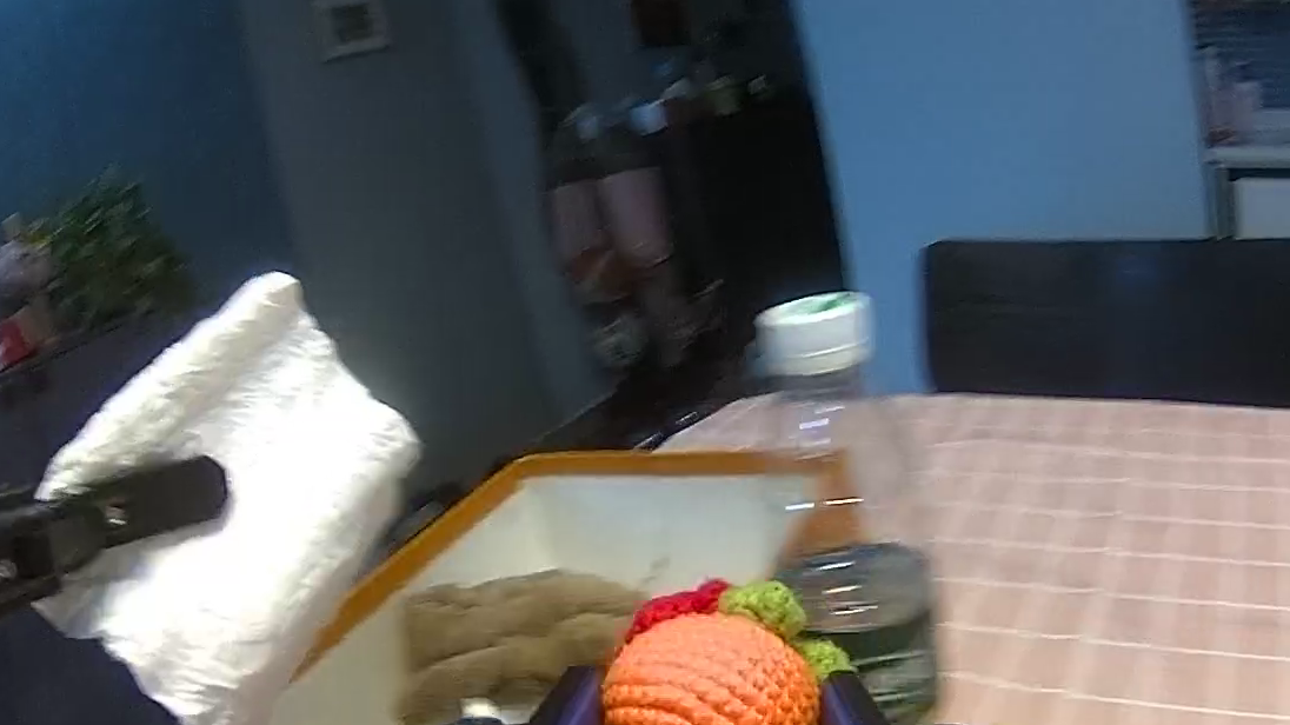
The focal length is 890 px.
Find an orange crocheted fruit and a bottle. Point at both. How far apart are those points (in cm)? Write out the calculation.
Orange crocheted fruit: at (711, 709), depth ≈ 12.4 cm
Bottle: at (855, 566), depth ≈ 29.8 cm
Gap in the image plane ≈ 4.7 cm
Depth gap = 29.8 - 12.4 = 17.4 cm
Straight-line distance = sqrt(gap in the image plane^2 + depth gap^2) = sqrt(4.7^2 + 17.4^2) = 18.0 cm
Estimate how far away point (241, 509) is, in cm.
21.0
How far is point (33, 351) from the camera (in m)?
1.340
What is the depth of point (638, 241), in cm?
298.0
